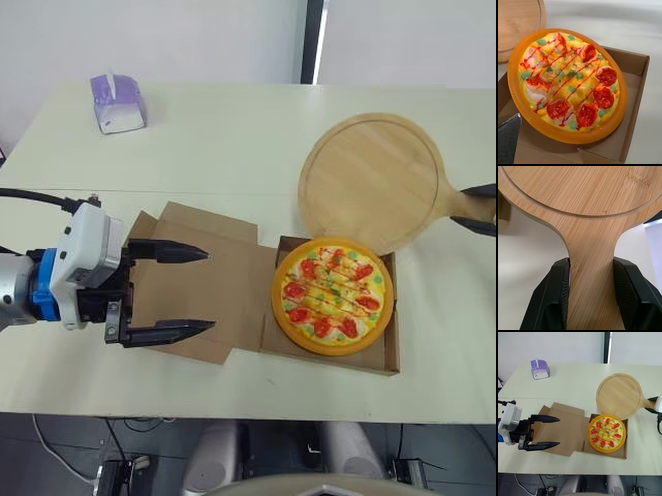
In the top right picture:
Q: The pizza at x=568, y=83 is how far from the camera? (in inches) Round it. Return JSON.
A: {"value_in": 11}
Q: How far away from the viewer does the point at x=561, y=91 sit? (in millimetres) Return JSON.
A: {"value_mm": 268}
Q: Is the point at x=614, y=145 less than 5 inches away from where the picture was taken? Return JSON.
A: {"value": false}
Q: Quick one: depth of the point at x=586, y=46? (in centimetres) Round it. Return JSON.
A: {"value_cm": 31}
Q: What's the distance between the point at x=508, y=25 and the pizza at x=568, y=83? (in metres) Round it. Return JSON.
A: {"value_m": 0.13}
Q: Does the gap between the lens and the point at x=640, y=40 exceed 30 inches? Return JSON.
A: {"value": false}
